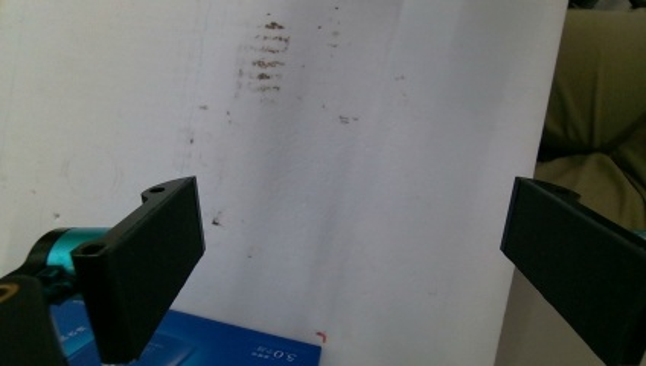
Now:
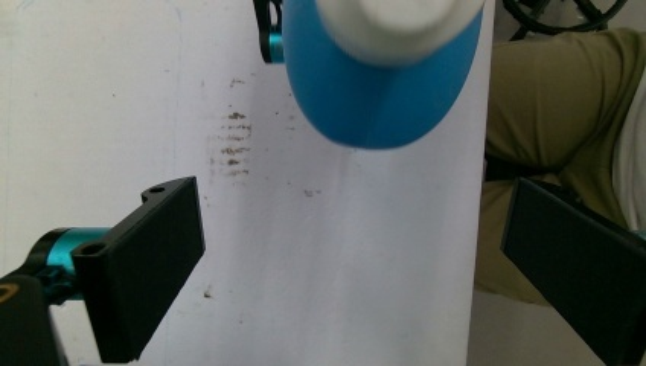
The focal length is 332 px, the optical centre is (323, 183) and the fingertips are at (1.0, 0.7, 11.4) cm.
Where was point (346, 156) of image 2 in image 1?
[392, 83]
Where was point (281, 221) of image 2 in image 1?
[309, 148]
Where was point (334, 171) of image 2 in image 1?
[376, 98]
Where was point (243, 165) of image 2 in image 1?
[274, 81]
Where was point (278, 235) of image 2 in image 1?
[303, 163]
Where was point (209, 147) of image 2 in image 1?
[239, 57]
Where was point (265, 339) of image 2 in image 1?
[274, 279]
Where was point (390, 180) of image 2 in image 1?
[438, 114]
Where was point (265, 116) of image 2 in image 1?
[307, 29]
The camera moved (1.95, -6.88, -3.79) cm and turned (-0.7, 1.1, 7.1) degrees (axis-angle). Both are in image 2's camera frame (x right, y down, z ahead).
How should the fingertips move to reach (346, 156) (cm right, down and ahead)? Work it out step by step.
In image 1: (392, 83)
Lens distortion: small
Corrected for the turn = (392, 83) rotated by (0.7, -1.1, -7.1) degrees = (373, 72)
Shift in y = 72 - 156 = -84 px
Pixels from centre = 72 - 183 = -111 px
Depth = (focal length × move down - pixels from centre × move ahead) / shift = (332 × (-6.88) - (-111) × (-3.79)) / (-84) = (-2284.16 - 420.69) / (-84) = -2704.85 / (-84) = 32.2 cm
Right of the camera = (x - centre x) × depth / focal length = (346 - 323) × 32.2 / 332 = 2.2 cm
Down from the camera = (y - centre y) × depth / focal length = (156 - 183) × 32.2 / 332 = -2.6 cm
From the fingertips = (right, down, depth) - fingertips = (2.2, -2.6, 32.2) - (1.0, 0.7, 11.4) = (1.2, -3.3, 20.8) cm
Between the fingers? no
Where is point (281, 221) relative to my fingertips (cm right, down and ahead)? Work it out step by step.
In image 1: (309, 148)
Lens distortion: small
Corrected for the turn = (309, 148) rotated by (0.7, -1.1, -7.1) degrees = (298, 146)
Shift in y = 146 - 221 = -75 px
Pixels from centre = 146 - 183 = -37 px
Depth = (focal length × move down - pixels from centre × move ahead) / shift = (332 × (-6.88) - (-37) × (-3.79)) / (-75) = (-2284.16 - 140.23) / (-75) = -2424.39 / (-75) = 32.3 cm
Right of the camera = (x - centre x) × depth / focal length = (281 - 323) × 32.3 / 332 = -4.1 cm
Down from the camera = (y - centre y) × depth / focal length = (221 - 183) × 32.3 / 332 = 3.7 cm
From the fingertips = (right, down, depth) - fingertips = (-4.1, 3.7, 32.3) - (1.0, 0.7, 11.4) = (-5.1, 3.0, 20.9) cm
Between the fingers? no
